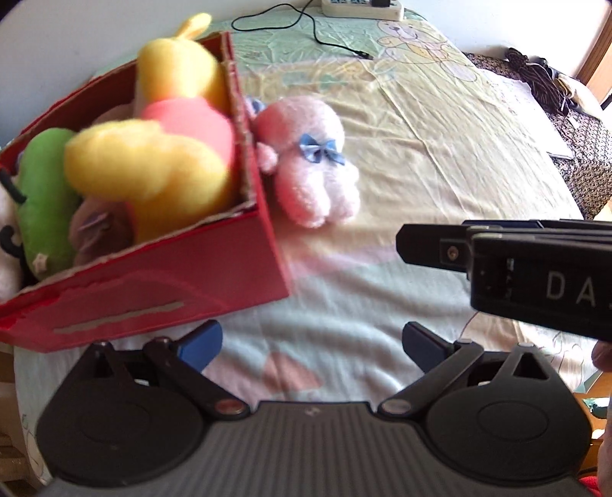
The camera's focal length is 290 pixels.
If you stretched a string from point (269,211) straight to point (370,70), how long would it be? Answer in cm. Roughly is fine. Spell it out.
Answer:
Twenty-seven centimetres
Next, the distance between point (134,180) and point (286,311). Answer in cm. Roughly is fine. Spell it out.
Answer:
Sixteen centimetres
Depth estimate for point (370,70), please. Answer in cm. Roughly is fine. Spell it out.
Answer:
Thirty-four centimetres
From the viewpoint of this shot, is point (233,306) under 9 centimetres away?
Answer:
No
